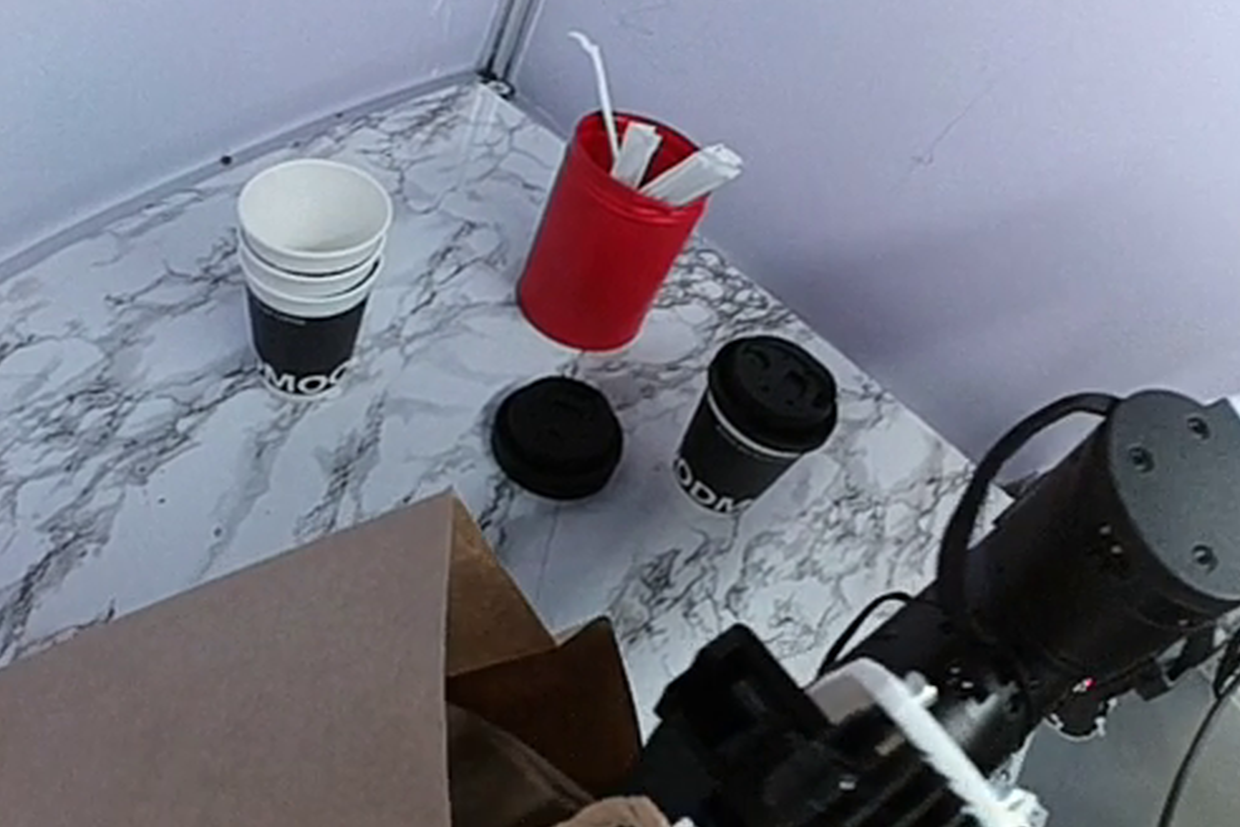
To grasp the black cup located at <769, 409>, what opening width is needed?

0.075 m

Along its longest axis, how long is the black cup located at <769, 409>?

0.125 m

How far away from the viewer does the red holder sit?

0.563 m

